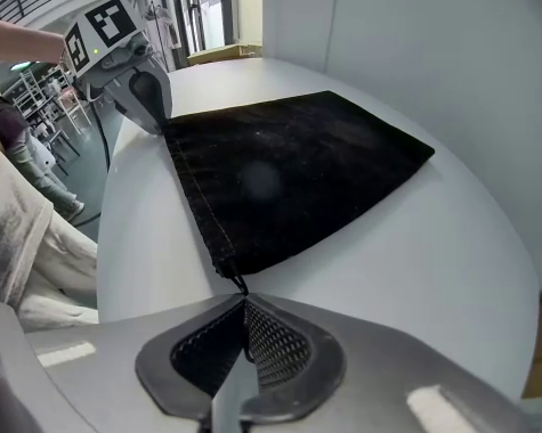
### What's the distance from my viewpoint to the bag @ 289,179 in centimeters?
About 17.0 cm.

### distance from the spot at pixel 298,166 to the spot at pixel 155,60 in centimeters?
About 26.1 cm.

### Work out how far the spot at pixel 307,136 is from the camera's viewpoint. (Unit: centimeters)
About 22.0 cm.

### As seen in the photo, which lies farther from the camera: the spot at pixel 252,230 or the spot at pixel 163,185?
The spot at pixel 163,185.

